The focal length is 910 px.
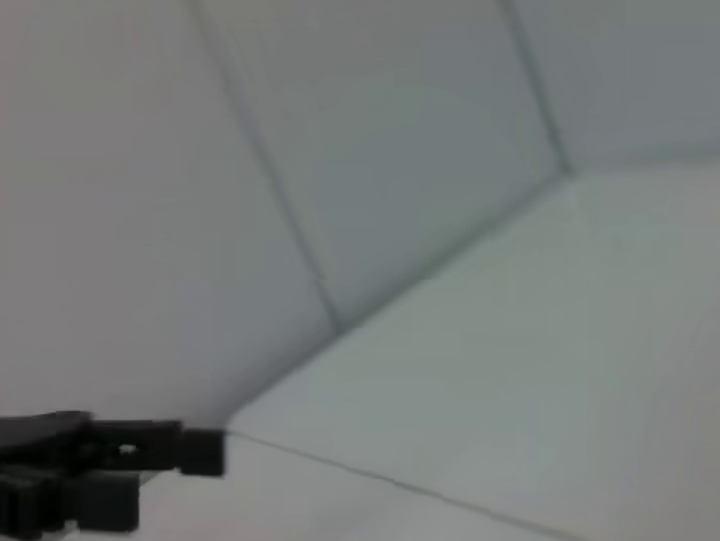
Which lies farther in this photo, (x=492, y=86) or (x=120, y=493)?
(x=492, y=86)

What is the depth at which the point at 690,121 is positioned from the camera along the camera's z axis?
1036 millimetres

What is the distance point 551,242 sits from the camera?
3.333ft

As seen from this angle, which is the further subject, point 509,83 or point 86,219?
point 509,83

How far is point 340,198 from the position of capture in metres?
0.984

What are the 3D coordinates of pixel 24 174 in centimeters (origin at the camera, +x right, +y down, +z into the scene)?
(-28.9, -8.3, 81.2)

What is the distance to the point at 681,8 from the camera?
98.5cm

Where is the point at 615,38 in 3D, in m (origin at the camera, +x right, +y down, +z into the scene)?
(0.297, -0.270, 1.055)

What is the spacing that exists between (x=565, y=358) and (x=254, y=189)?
36.6 centimetres

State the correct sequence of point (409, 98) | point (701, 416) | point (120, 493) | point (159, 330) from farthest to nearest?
point (409, 98) → point (159, 330) → point (701, 416) → point (120, 493)

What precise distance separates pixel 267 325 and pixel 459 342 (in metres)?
0.212

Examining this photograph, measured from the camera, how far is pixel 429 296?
39.53 inches

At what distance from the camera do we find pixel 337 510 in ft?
2.162

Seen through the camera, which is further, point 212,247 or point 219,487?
point 212,247

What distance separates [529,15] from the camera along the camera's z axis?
1.111m

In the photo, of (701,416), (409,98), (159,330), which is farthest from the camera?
(409,98)

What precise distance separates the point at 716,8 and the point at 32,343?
29.94 inches

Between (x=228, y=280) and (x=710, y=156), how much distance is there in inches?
22.19

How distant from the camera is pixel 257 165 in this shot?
92.9 cm

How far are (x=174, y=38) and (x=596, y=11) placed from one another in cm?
49.3

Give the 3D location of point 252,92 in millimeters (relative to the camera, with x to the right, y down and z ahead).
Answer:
(-107, -177, 919)

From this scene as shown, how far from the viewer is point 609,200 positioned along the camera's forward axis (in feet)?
3.524

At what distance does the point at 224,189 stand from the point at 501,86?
383 mm
